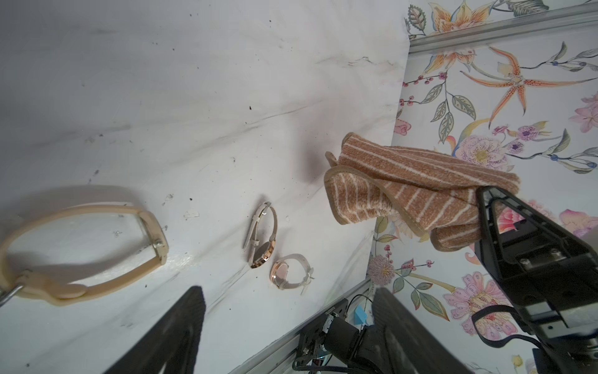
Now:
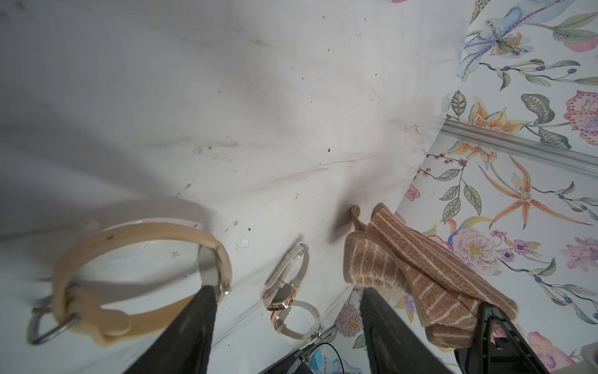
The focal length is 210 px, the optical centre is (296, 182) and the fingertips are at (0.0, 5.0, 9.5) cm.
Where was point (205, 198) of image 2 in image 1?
[122, 180]
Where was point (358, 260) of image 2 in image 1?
[343, 197]
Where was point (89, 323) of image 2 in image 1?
[37, 289]
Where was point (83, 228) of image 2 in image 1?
[9, 224]
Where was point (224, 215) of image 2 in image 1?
[153, 191]
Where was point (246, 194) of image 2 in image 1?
[167, 167]
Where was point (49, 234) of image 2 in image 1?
out of view
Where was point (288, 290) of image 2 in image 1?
[266, 245]
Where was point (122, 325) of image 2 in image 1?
[76, 290]
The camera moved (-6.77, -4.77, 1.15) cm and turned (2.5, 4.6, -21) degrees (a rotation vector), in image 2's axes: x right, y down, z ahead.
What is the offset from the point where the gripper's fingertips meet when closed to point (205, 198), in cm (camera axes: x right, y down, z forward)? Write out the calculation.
In image 1: (122, 180)
Lens distortion: small
Without the rotation = (122, 180) rotated by (-2.5, -4.6, 21) degrees = (105, 120)
Shift in x = 105 - 205 = -100 px
Pixels from centre = 105 - 296 = -191 px
Depth = (focal length * move right - pixels from centre * move ahead) / shift = (210 * (-6.77) - (-191) * 1.15) / (-100) = (-1421.7 - (-219.65)) / (-100) = -1202.05 / (-100) = 12.0 cm
Right of the camera = (x - centre x) * depth / focal length = (205 - 296) * 12.0 / 210 = -5.2 cm
Down from the camera = (y - centre y) * depth / focal length = (198 - 182) * 12.0 / 210 = 0.9 cm
Offset = (right, down, depth) - fingertips = (-5.2, 0.9, 12.0) - (0.0, 5.0, 9.5) = (-5.2, -4.1, 2.5) cm
Would closing now pinch that exact spot? no
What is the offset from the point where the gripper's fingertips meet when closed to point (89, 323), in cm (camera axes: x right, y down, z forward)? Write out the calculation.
In image 1: (37, 289)
Lens distortion: small
Without the rotation = (37, 289) rotated by (-2.5, -4.6, 21) degrees = (-42, 196)
Shift in x = -42 - 89 = -131 px
Pixels from centre = -42 - 296 = -338 px
Depth = (focal length * move right - pixels from centre * move ahead) / shift = (210 * (-6.77) - (-338) * 1.15) / (-131) = (-1421.7 - (-388.7)) / (-131) = -1033 / (-131) = 7.9 cm
Right of the camera ~ -7.8 cm
Down from the camera ~ 5.0 cm
Offset = (right, down, depth) - fingertips = (-7.8, 5.0, 7.9) - (0.0, 5.0, 9.5) = (-7.8, 0.0, -1.6) cm
Would closing now pinch that exact spot? no
